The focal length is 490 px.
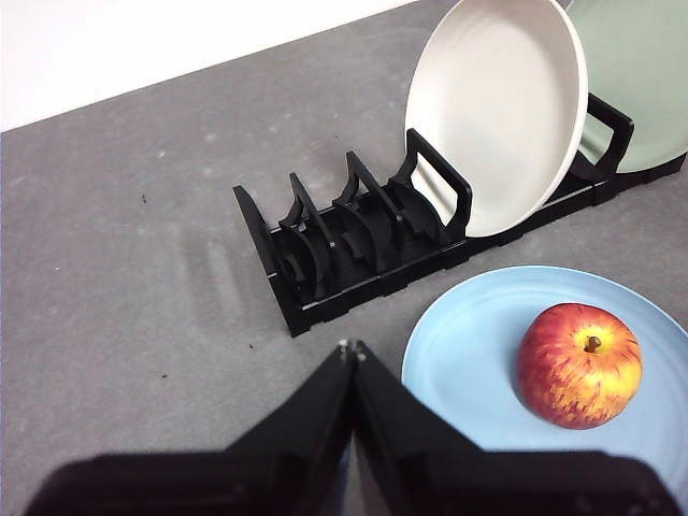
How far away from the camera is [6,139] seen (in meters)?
0.701

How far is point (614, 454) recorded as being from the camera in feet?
1.013

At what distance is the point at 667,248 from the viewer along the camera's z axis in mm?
416

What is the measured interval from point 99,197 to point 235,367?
1.032 feet

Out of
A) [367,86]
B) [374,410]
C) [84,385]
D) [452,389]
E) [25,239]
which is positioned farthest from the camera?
[367,86]

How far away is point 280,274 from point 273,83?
1.401 ft

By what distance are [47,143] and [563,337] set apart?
2.272ft

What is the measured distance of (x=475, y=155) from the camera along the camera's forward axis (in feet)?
1.428

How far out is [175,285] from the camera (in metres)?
0.466

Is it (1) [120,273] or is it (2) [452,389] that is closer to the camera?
(2) [452,389]

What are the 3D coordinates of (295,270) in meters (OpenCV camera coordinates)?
(-0.051, 0.010, 0.438)

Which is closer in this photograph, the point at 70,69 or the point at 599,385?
the point at 599,385

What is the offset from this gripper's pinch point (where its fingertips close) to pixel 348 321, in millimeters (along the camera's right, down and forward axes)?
(-3, 27, 279)

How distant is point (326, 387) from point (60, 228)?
55.2cm

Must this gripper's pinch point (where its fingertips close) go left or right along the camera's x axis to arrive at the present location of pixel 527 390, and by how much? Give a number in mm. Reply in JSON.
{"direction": "right", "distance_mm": 116}

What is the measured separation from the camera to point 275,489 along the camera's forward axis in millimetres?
53

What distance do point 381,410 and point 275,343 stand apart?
326mm

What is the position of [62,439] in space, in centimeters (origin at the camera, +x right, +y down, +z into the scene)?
(-22.2, 13.8, 37.6)

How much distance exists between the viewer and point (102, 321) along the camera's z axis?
1.470ft

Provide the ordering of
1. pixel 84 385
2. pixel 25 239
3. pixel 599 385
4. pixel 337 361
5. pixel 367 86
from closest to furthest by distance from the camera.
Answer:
1. pixel 337 361
2. pixel 599 385
3. pixel 84 385
4. pixel 25 239
5. pixel 367 86

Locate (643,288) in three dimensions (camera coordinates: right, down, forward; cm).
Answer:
(23.3, 2.4, 39.2)

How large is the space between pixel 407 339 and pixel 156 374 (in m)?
0.208

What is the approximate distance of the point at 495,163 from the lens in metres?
0.415

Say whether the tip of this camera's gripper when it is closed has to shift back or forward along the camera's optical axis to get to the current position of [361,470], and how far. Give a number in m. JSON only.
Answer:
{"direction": "back", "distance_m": 0.024}

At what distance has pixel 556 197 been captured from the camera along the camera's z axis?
449mm

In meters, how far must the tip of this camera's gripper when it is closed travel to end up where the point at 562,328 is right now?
0.230

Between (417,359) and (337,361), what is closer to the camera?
(337,361)
